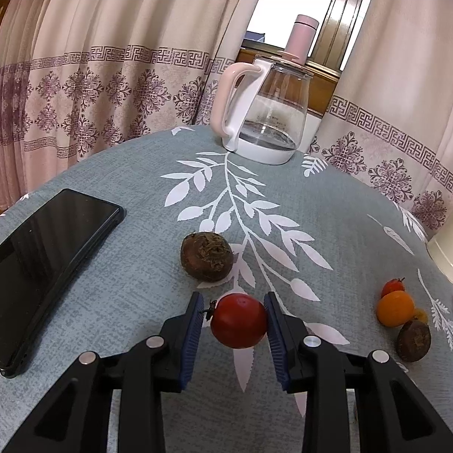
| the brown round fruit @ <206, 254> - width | 3.9 centimeters. |
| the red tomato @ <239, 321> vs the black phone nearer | The red tomato. |
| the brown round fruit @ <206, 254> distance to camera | 16.1 centimeters. |
